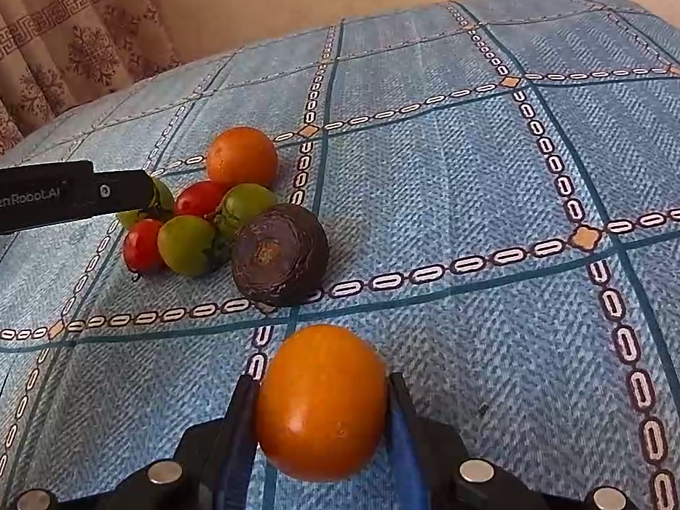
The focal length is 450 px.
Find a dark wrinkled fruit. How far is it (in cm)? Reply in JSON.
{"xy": [282, 247], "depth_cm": 16.9}
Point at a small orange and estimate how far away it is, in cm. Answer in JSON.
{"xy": [322, 388], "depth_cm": 10.0}
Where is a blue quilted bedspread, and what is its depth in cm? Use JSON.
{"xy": [606, 263], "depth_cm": 13.7}
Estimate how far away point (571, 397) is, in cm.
11.3
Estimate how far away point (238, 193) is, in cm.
19.5
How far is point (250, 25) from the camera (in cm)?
101.4
